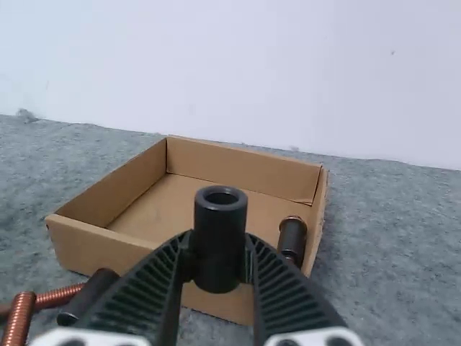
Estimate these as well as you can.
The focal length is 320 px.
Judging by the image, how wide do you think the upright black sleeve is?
1.9 cm
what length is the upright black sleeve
3.8 cm
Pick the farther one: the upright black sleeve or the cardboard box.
the cardboard box
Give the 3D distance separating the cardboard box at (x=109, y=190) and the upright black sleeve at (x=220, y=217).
16.6 cm
